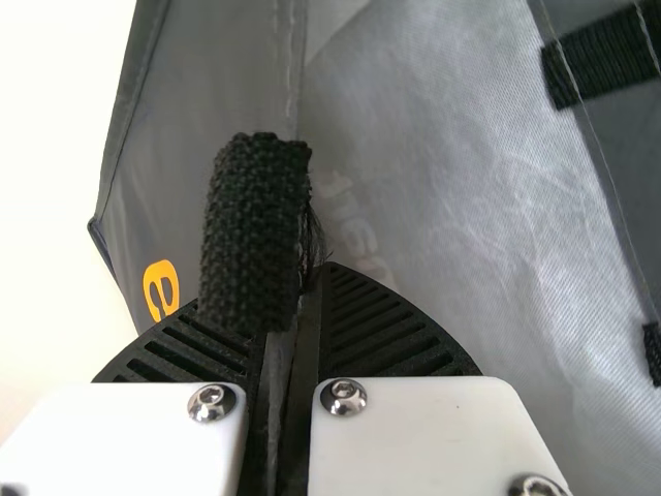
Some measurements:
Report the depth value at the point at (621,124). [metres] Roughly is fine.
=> 0.15
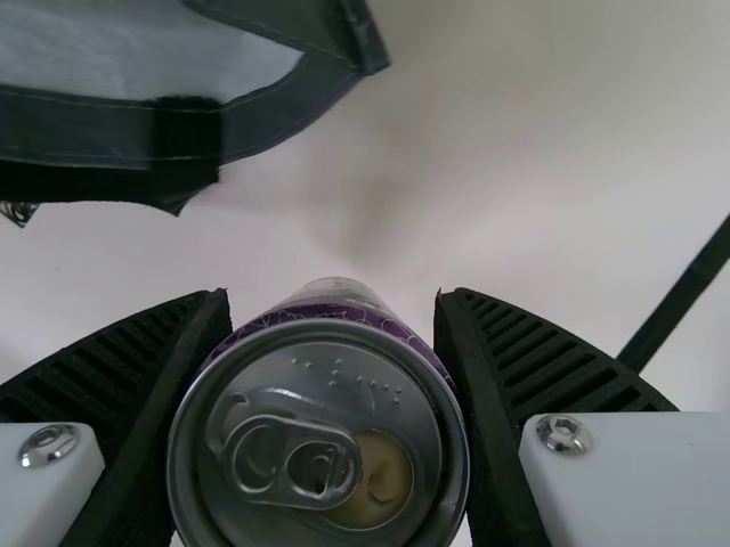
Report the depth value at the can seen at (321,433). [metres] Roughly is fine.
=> 0.08
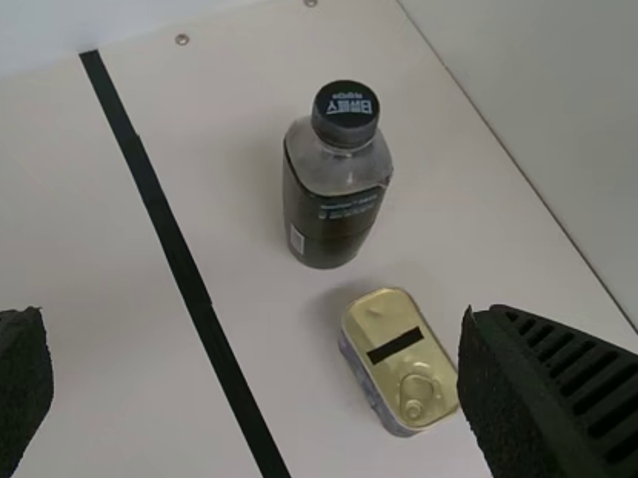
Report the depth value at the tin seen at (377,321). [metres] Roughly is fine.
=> 0.43
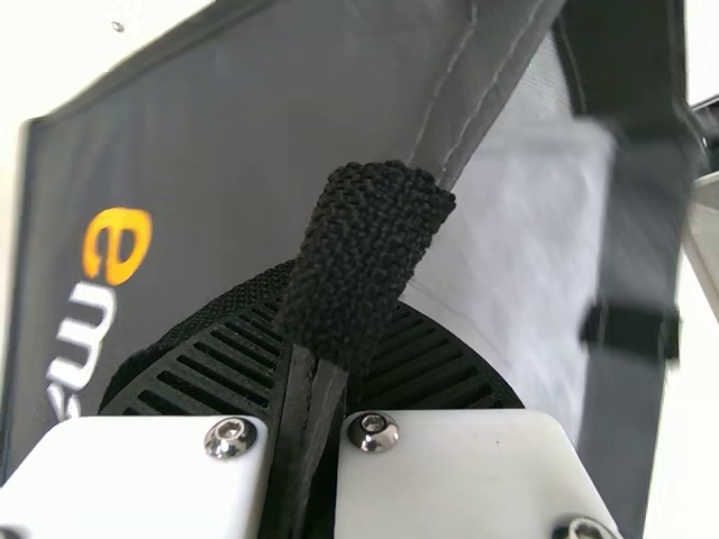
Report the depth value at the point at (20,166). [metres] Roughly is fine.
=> 0.45
